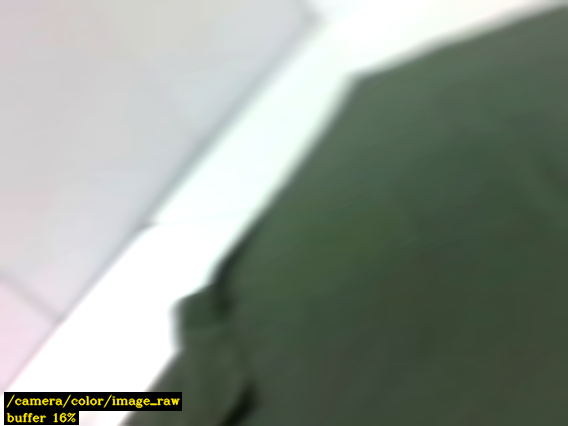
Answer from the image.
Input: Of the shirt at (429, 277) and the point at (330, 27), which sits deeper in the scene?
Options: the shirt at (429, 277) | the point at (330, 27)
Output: the point at (330, 27)
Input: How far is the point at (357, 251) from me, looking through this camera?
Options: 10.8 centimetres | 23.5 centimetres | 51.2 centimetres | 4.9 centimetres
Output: 51.2 centimetres
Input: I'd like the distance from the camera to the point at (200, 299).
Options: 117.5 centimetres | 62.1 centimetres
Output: 62.1 centimetres
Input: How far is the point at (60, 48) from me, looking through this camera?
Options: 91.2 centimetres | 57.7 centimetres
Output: 91.2 centimetres
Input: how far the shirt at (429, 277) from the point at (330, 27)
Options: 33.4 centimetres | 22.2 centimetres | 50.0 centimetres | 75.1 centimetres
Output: 75.1 centimetres
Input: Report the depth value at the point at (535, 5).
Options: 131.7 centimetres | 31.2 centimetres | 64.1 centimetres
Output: 64.1 centimetres
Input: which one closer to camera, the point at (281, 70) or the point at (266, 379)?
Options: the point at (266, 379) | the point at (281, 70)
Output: the point at (266, 379)
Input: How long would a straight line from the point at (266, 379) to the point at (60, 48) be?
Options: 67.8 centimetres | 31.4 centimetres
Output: 67.8 centimetres
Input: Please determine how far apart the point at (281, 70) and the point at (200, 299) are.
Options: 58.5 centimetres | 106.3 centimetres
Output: 58.5 centimetres
